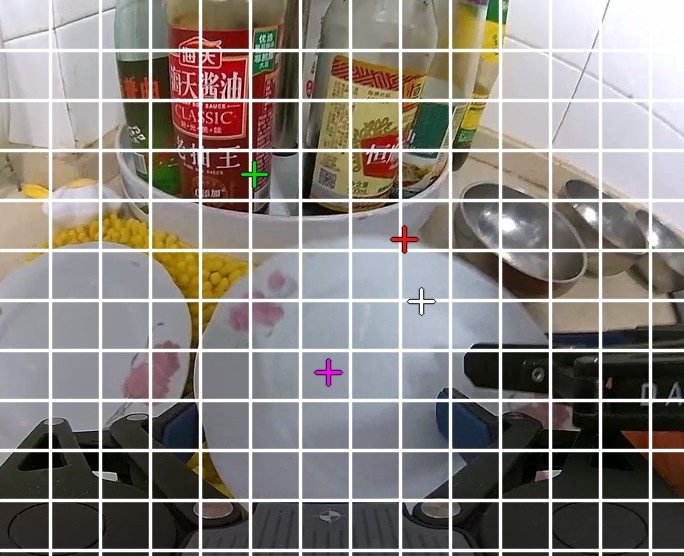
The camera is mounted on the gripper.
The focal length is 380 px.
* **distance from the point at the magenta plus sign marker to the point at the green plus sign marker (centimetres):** 14
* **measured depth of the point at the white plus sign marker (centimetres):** 17
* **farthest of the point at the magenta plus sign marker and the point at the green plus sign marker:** point at the green plus sign marker
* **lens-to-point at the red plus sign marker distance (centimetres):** 30
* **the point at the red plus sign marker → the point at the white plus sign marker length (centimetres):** 14
